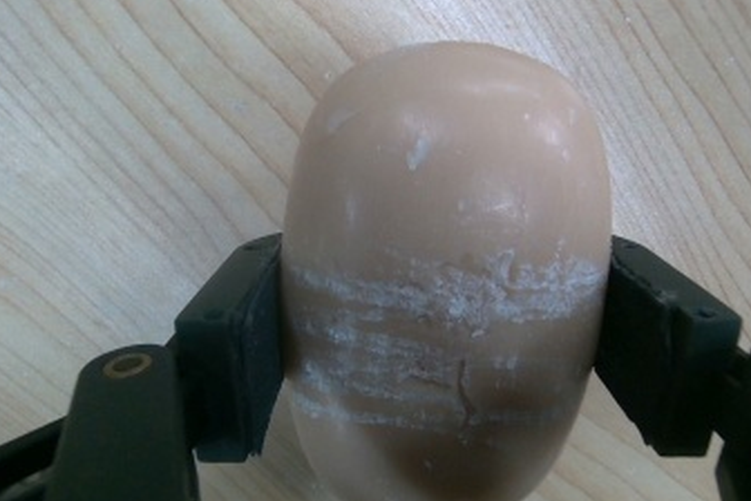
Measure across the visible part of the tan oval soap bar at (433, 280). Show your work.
True span ~ 5.0 cm
Opposite edges: (282, 280), (604, 280)
Apparent span = 604 - 282 = 322 px
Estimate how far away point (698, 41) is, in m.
0.113
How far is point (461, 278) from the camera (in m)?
0.066
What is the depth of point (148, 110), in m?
0.113
